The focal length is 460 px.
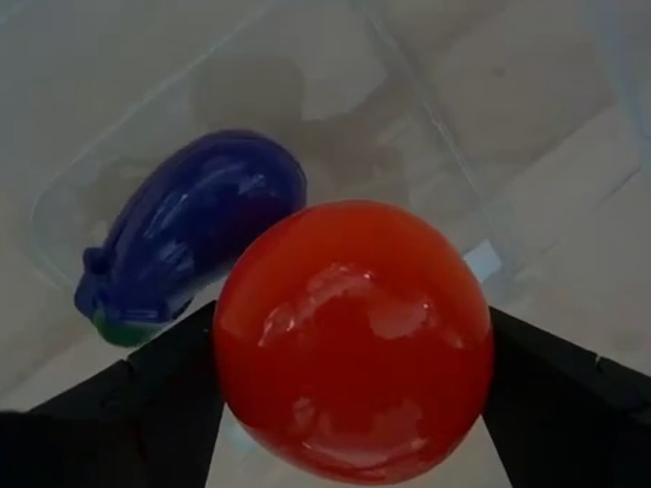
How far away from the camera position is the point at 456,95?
136 millimetres

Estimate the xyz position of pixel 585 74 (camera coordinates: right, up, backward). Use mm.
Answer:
(77, 51, -140)

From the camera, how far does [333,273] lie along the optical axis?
72 mm

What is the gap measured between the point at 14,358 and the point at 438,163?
0.481ft

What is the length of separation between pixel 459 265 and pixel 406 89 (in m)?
0.072

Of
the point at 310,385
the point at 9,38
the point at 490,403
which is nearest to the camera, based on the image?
the point at 310,385

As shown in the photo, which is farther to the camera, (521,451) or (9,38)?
(9,38)

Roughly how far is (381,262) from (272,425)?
0.031 m

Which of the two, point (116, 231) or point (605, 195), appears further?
point (605, 195)

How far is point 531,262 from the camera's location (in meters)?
0.158

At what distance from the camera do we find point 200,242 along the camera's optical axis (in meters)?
0.108

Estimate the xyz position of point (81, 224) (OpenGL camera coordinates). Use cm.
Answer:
(-7.1, 0.6, -13.0)

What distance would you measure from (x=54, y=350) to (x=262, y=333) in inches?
4.19

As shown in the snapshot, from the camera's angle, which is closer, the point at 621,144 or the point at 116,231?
the point at 116,231

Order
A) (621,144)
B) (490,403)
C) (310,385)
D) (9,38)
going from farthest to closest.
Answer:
(621,144), (9,38), (490,403), (310,385)

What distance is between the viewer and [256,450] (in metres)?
0.165

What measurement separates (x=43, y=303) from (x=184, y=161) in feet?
0.239

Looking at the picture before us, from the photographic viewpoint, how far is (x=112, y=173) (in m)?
0.127

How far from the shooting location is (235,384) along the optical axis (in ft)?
0.241

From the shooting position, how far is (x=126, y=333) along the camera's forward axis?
117 mm

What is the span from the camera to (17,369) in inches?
5.57

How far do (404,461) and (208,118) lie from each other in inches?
3.90

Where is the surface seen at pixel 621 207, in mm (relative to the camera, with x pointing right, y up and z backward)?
(99, 12, -156)
